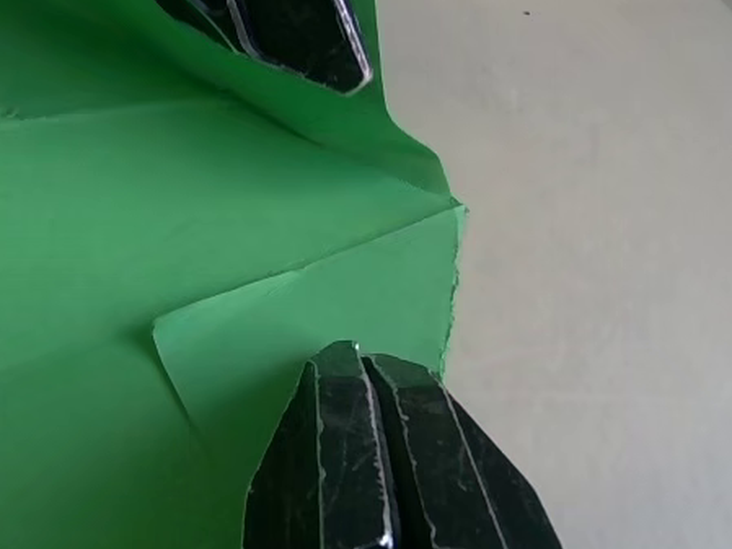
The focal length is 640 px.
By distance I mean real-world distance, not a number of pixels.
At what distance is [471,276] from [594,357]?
0.092ft

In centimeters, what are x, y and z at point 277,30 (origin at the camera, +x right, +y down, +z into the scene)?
(-1.4, -3.8, 9.9)

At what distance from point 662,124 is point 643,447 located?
103 mm

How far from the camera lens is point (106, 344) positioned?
0.097m

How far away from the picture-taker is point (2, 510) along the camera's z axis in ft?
0.262

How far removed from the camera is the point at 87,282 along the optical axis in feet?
0.336

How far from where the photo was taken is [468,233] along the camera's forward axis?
13.2cm

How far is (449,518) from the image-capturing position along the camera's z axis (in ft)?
0.199

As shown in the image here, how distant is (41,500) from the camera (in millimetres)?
82

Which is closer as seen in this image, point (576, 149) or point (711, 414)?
point (711, 414)

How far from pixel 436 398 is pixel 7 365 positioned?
64 mm

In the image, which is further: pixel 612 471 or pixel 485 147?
pixel 485 147

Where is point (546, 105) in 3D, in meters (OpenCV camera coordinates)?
(0.047, -0.044, 0.170)

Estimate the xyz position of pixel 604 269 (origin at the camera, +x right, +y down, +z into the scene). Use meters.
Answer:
(0.051, -0.001, 0.140)

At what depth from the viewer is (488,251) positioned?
0.429ft

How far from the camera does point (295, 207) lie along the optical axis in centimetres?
12.5

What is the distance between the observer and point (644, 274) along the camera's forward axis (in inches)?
5.67

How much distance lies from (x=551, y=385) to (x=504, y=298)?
0.018 m

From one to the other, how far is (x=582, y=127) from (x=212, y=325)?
11.4 centimetres

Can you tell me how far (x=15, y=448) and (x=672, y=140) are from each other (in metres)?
0.173

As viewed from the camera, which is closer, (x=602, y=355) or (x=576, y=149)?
(x=602, y=355)
